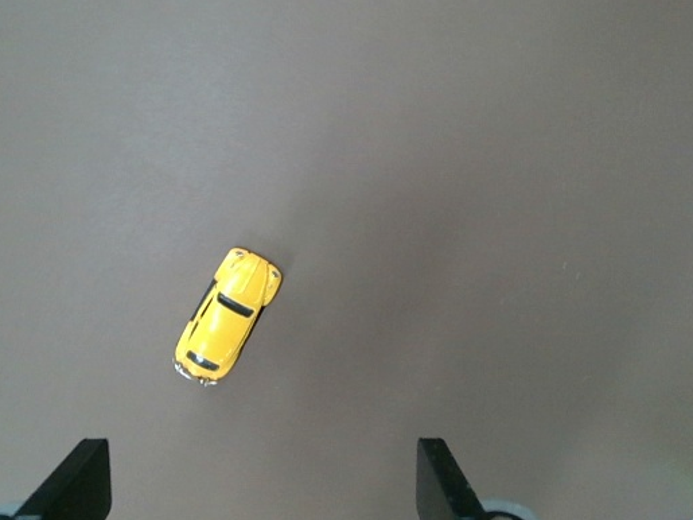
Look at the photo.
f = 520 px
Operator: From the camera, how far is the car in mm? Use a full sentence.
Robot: In this image, the depth of the car is roughly 387 millimetres.
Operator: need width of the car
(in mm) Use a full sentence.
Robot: The car is approximately 44 millimetres in width.
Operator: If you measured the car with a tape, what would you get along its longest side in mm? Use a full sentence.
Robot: At its longest, the car measures roughly 112 millimetres.
